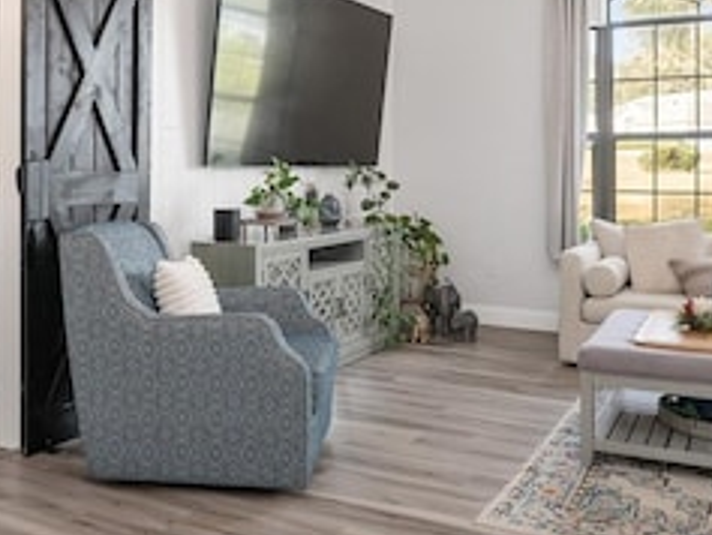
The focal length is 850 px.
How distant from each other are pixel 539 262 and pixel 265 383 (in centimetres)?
343

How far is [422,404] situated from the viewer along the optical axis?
4.23 meters

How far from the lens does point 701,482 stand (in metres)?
3.15

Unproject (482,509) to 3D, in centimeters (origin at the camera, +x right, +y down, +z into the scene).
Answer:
(42, 79, 295)

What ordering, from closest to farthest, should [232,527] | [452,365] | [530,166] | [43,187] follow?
[232,527] → [43,187] → [452,365] → [530,166]

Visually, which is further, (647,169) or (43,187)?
(647,169)

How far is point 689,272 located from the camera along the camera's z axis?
4.78 meters

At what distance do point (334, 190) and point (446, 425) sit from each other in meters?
2.27

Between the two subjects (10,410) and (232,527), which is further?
(10,410)

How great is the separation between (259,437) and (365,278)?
229 centimetres

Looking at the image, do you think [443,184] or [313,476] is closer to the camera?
[313,476]

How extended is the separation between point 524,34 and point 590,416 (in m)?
3.44

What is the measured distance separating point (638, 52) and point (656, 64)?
149 millimetres

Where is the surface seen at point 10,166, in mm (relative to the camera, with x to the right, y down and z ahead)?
(-1395, -418, 3419)

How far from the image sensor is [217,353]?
9.80 ft

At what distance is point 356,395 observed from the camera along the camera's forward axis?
438 cm

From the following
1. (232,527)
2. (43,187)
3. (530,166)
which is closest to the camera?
(232,527)

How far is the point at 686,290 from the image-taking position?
4.76 m

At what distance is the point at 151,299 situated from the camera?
133 inches

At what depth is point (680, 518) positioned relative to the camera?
2.85 m

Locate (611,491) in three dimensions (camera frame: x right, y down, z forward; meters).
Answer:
(0.89, 0.76, 3.08)

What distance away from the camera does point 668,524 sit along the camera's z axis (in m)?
2.81

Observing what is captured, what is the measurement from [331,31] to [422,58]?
1.33 m
